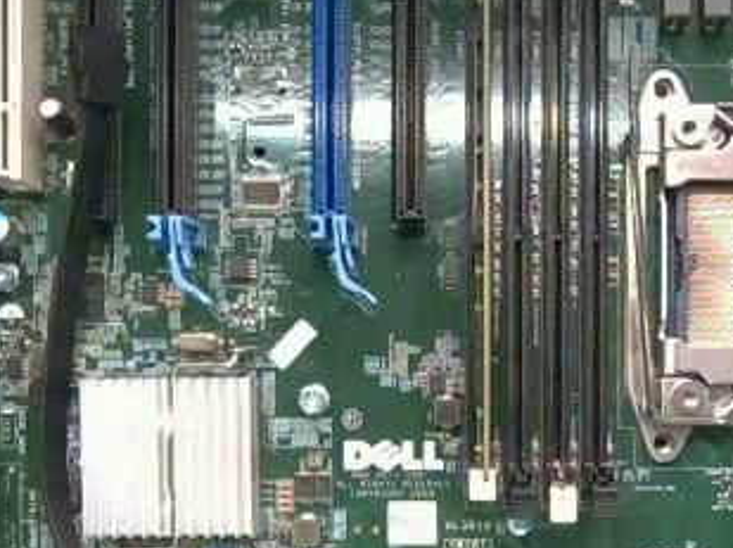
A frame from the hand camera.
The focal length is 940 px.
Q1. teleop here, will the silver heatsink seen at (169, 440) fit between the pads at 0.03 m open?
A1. no

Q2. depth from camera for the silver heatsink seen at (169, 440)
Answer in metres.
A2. 0.241 m

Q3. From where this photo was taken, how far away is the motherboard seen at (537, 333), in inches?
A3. 9.7 in

